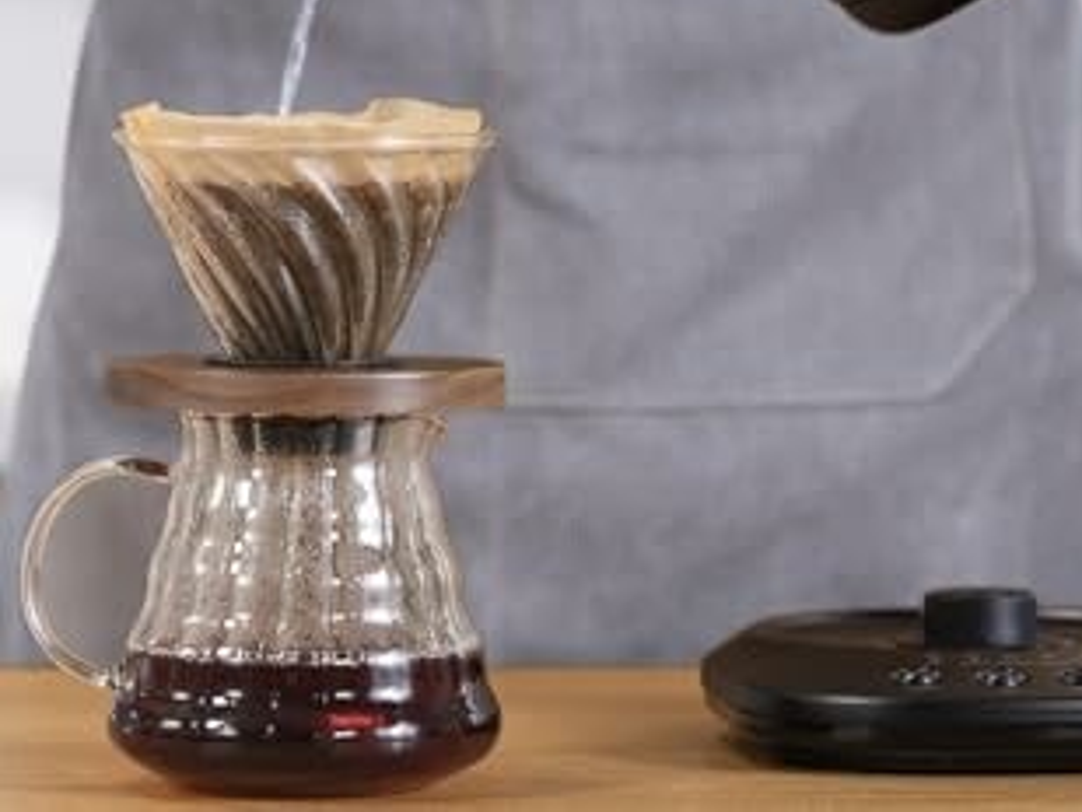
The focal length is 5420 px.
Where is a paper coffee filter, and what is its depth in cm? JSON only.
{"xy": [306, 218], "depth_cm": 164.4}
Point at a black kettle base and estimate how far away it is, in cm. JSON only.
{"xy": [996, 694], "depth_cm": 169.1}
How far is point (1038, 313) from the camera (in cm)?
213.7
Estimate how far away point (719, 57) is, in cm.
211.1
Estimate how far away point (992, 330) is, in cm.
213.0
